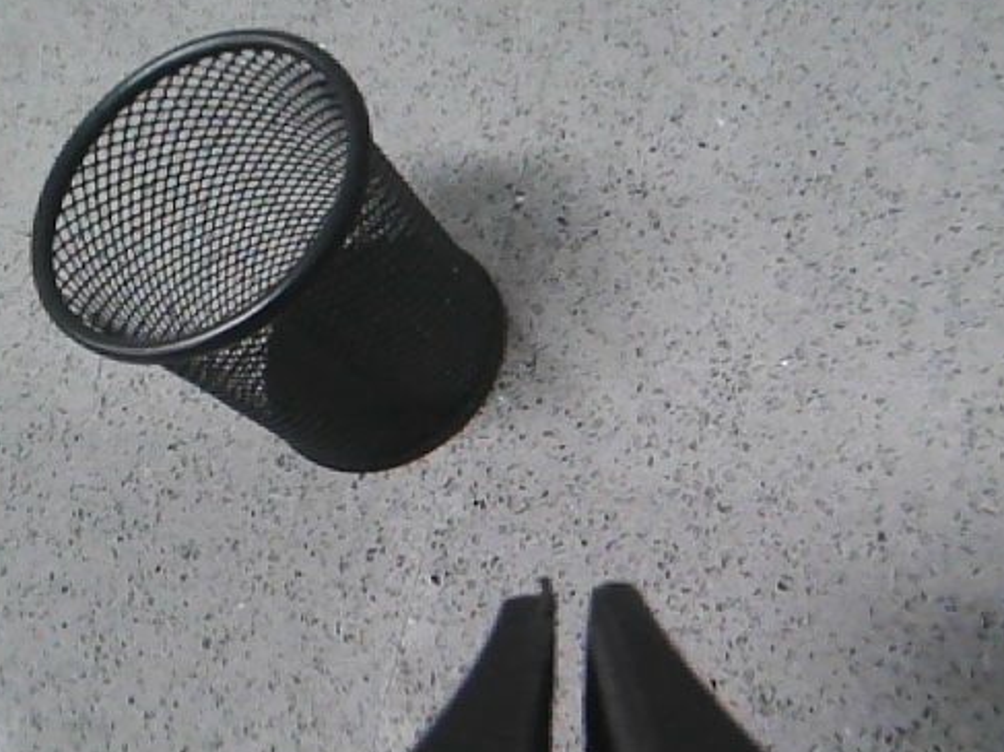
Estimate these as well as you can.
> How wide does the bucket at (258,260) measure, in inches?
Maybe 3.2 inches.
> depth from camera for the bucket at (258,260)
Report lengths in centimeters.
Close to 31.3 centimeters.
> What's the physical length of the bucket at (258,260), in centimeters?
Looks like 12.7 centimeters.
